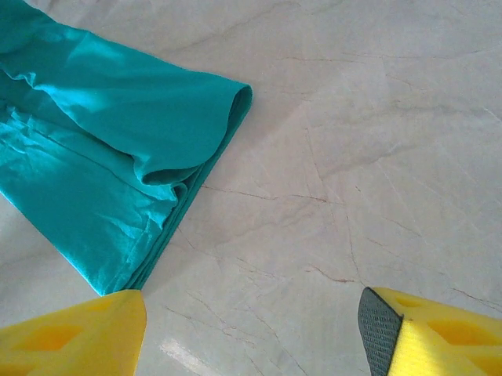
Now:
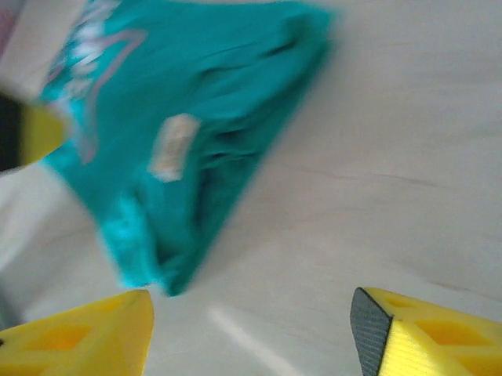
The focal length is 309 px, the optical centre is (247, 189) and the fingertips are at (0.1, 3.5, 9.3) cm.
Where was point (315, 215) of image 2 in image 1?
[245, 230]
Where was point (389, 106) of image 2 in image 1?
[302, 142]
